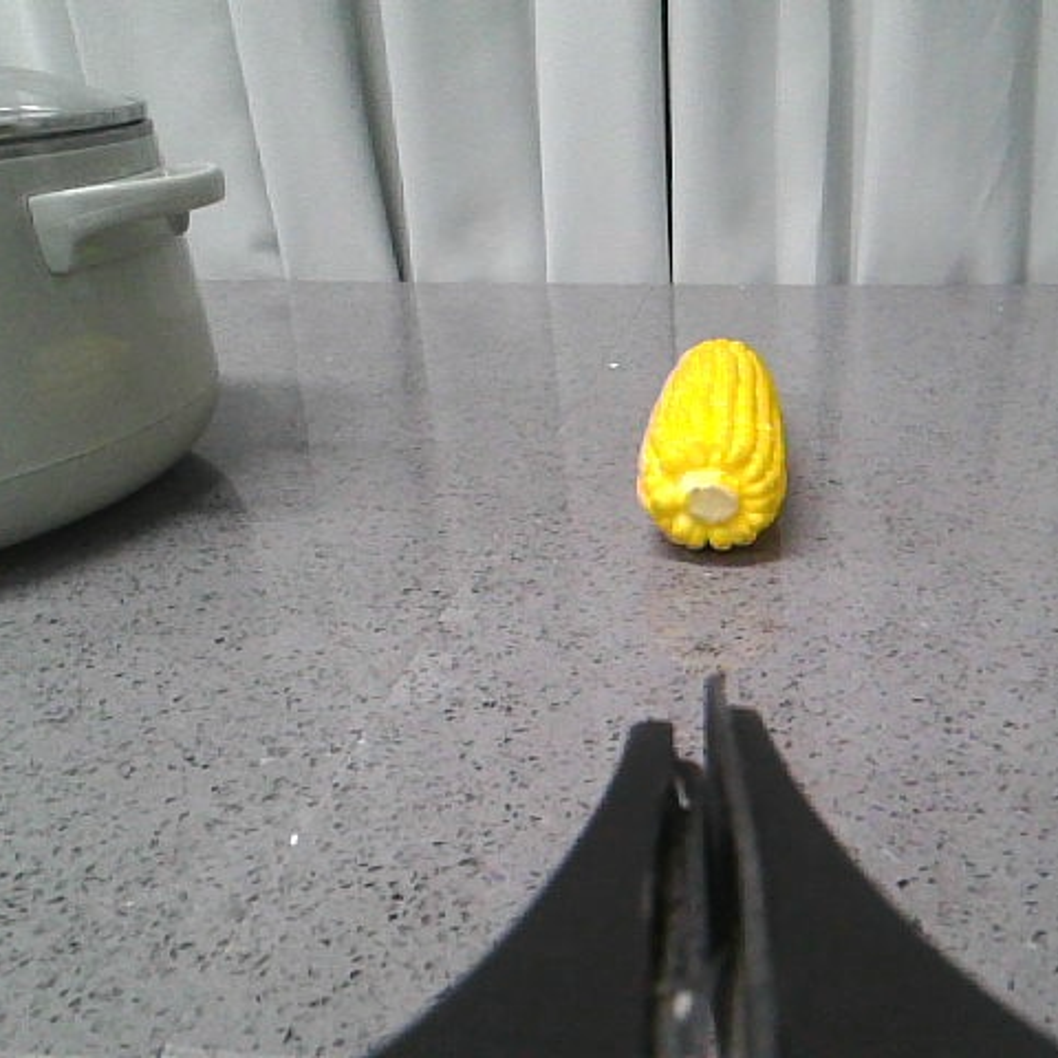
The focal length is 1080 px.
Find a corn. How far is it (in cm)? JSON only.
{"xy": [713, 441], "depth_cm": 35.8}
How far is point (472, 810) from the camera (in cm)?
25.6
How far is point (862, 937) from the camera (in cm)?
7.3
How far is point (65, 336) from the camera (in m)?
0.359
